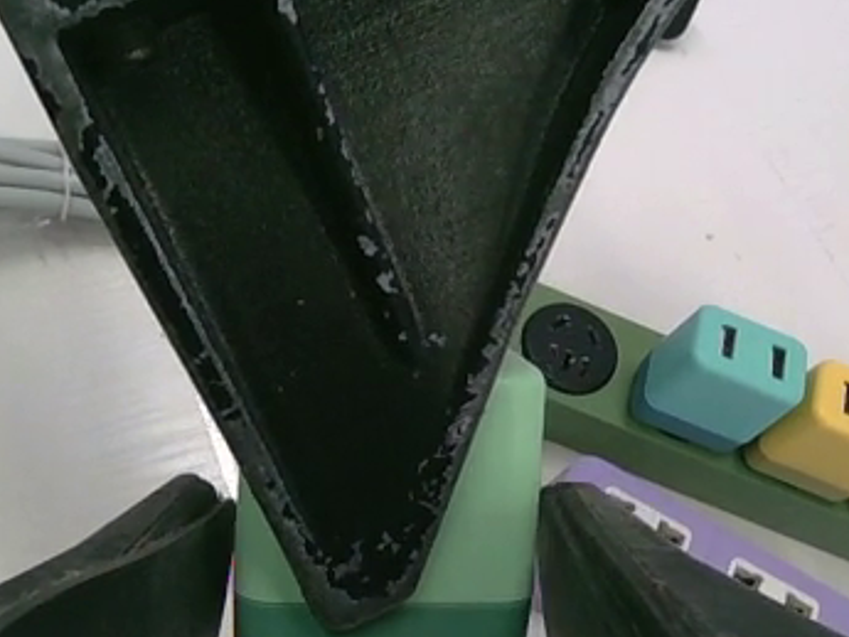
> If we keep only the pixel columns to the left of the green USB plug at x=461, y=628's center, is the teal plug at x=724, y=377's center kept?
no
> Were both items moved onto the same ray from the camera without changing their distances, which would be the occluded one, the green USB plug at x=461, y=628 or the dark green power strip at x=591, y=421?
the dark green power strip
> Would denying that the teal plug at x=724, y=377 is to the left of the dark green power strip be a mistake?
no
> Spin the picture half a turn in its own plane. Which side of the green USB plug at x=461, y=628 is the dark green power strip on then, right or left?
left
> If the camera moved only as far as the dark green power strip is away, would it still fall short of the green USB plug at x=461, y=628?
no
